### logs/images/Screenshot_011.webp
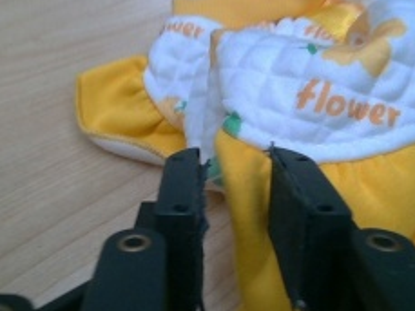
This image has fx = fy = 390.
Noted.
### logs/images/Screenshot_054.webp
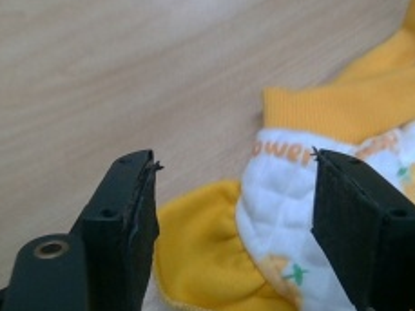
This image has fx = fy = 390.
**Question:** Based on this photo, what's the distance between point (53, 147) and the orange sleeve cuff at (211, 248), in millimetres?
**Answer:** 82 millimeters

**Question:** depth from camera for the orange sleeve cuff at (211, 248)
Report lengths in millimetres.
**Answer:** 140 millimeters

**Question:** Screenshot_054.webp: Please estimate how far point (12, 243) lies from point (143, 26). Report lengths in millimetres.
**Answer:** 121 millimeters

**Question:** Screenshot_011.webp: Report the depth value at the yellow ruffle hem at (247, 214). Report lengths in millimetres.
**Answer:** 107 millimeters

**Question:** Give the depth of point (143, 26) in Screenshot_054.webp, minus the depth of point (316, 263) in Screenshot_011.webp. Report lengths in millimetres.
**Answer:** 124 millimeters

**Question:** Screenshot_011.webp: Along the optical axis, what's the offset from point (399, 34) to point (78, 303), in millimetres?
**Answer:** -57 millimeters

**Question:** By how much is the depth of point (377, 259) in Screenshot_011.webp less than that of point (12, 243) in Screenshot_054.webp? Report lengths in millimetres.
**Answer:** 84 millimeters

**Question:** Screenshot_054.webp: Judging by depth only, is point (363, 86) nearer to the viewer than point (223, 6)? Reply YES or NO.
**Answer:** YES

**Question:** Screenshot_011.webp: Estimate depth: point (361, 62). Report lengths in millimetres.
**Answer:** 125 millimeters

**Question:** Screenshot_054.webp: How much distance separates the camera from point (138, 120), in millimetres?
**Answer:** 174 millimeters

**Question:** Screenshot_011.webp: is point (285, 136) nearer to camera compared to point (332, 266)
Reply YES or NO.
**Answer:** NO

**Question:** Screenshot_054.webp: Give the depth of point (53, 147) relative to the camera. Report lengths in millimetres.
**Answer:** 169 millimeters

